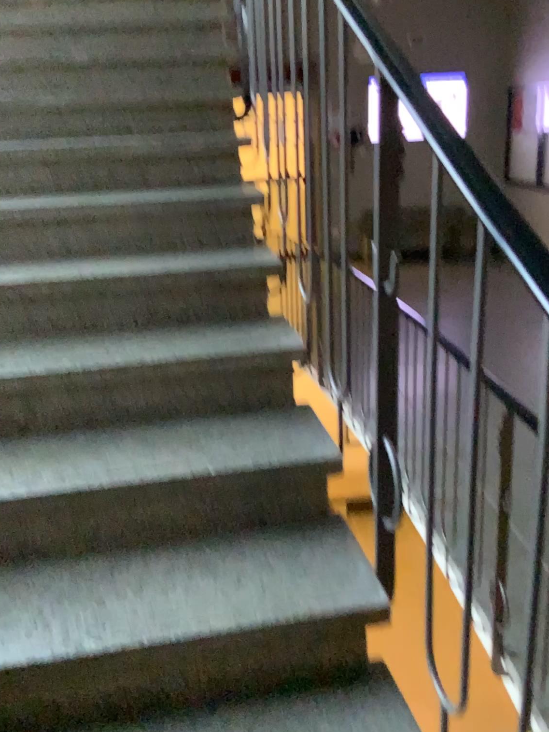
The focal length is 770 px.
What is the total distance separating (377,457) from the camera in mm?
1387

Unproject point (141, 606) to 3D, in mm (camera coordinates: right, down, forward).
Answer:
(-245, 443, 1419)

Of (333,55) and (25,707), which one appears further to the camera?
(333,55)

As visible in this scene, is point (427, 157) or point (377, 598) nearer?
point (427, 157)

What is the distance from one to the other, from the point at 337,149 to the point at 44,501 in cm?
92

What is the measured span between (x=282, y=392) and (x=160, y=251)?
2.40ft

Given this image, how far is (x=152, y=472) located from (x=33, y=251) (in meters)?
0.99

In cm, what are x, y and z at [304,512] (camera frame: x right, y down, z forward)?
(7, 32, 168)

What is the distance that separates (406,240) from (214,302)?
1.02 metres

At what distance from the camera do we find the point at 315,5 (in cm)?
162

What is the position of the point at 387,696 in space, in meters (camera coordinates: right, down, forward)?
(0.21, 0.61, 1.41)

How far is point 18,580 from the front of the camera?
1503mm

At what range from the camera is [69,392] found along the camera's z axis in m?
1.78

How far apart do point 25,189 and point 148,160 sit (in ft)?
1.41

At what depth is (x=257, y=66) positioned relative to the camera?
2.04m

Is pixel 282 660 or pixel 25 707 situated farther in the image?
pixel 282 660

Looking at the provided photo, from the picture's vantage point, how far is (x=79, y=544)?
5.20 ft

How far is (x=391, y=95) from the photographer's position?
127 cm

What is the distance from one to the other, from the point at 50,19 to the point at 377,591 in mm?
2958

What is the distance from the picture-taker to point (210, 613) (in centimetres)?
140

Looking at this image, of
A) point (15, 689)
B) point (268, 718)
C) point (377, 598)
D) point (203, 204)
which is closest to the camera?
point (15, 689)

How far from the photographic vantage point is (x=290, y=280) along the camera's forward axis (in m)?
2.03

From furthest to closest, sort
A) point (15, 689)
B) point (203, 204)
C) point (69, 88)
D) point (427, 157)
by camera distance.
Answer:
point (69, 88) > point (203, 204) > point (15, 689) > point (427, 157)
